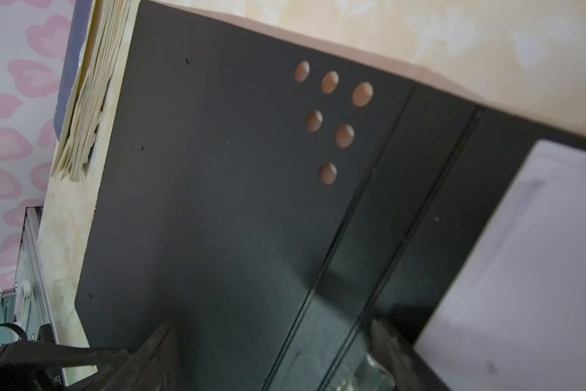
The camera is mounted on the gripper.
Should a rope on the dark blue booklet be pulled leftwards to centre it in the frame?
no
Is the files the wrong answer to 'which is more to the right in this image, the files or the folder?'
no
Which side, left or right, should the arm veer to deliberately nudge the dark blue booklet?
left
Would the folder need a longer hook than the dark blue booklet to pull it in to the camera?
no
If I put my fingers on the left side of the folder, from the camera's view, are they between the folder and the files?
no
In a depth map where nearer surfaces are rendered brighter, which of the folder or the files would appear darker?
the folder
